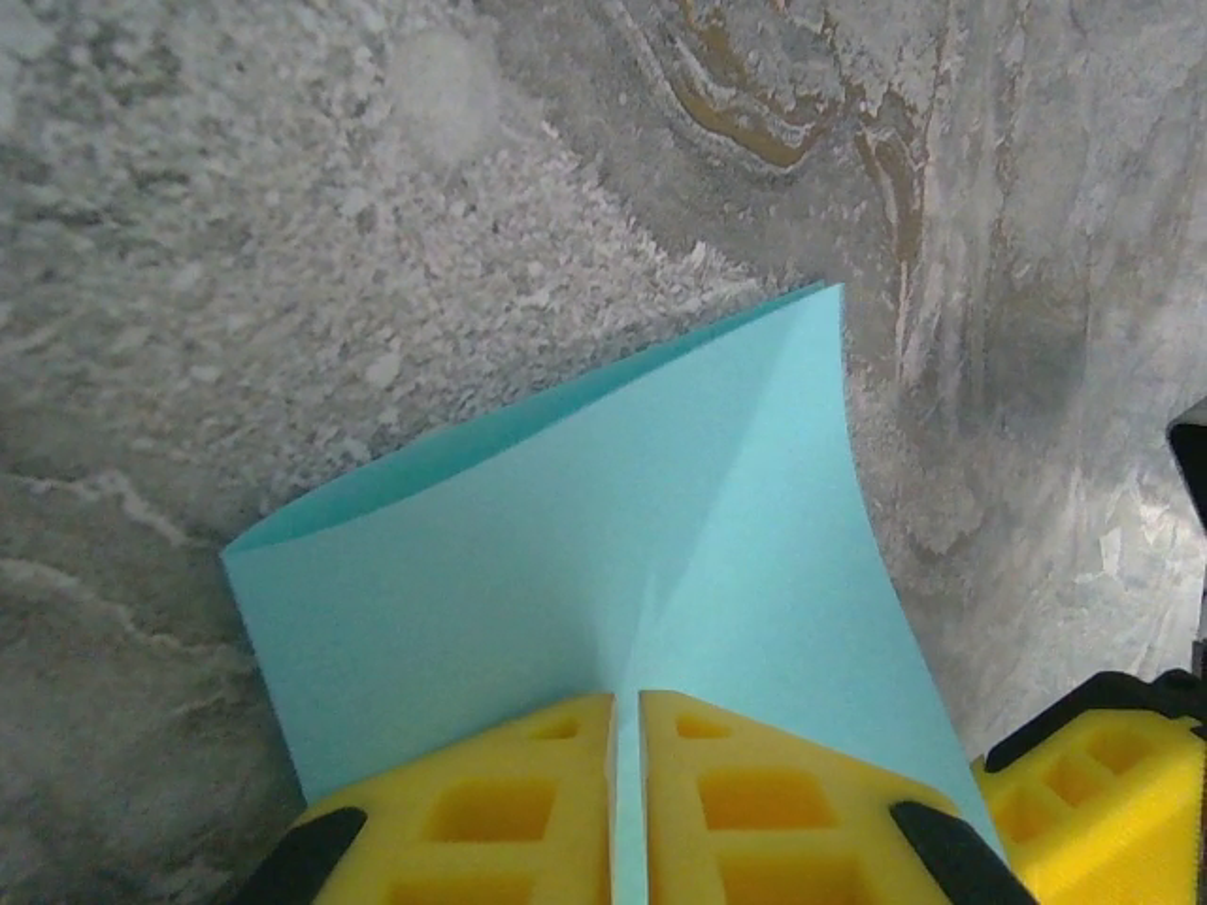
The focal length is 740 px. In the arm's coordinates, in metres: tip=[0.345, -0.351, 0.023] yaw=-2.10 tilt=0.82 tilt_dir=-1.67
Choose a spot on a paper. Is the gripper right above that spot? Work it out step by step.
Paper: at (604, 547)
Where the gripper would land: (596, 718)
Gap right in the image ≈ -0.001 m
Gap up in the image ≈ 0.023 m
Image right, in the arm's axes = (cos(yaw), sin(yaw)) = (cos(-2.10), sin(-2.10)) = (-0.505, -0.863)
Image up, in the arm's axes = (-sin(yaw), cos(yaw)) = (0.863, -0.505)
Move = gap right × image right + gap up × image up = -0.001 × (-0.505, -0.863) + 0.023 × (0.863, -0.505) = (0.020, -0.011) m
New position = tip + move = (0.345, -0.351) + (0.020, -0.011) = (0.365, -0.362) m
Distance to move = √(0.020² + (-0.011)²) = 0.023 m
Lined up (within 0.02 m)? 0.023 ≥ 0.02, so no
